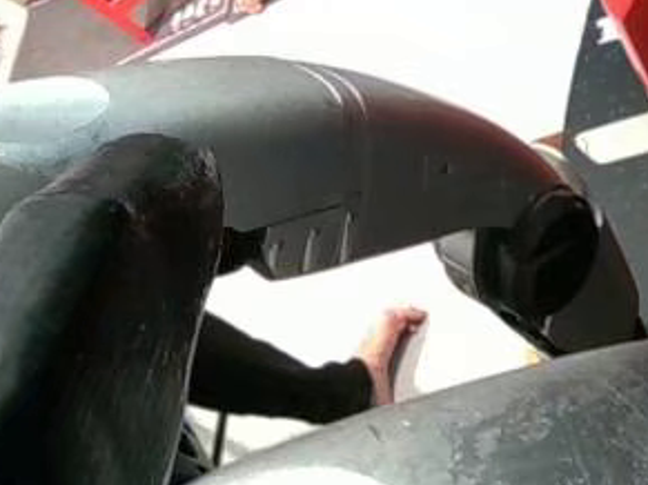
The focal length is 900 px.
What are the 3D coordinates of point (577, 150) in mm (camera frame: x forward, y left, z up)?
(847, -246, 90)

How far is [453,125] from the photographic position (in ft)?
1.49

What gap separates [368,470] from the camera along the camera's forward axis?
0.20 m

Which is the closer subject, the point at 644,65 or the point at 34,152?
the point at 34,152

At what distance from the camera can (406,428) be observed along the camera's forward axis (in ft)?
0.70

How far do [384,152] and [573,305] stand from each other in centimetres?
21.4

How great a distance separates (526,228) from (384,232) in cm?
12.6

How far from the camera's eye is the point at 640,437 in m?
0.21

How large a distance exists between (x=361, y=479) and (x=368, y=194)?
0.22 metres

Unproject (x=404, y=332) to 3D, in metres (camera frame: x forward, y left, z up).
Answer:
(1.117, -0.100, -0.110)

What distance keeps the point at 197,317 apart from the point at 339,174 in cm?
30.1

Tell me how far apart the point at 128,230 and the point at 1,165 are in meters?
0.26

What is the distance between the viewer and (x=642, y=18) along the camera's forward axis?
0.46 m

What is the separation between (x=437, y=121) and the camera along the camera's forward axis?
44.4 centimetres

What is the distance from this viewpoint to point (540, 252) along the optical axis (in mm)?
517

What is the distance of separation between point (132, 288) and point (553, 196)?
18.57 inches

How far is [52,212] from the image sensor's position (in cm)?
7.6

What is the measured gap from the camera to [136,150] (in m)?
0.09

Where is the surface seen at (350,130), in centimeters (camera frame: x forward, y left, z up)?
(38.9, -1.2, 4.9)
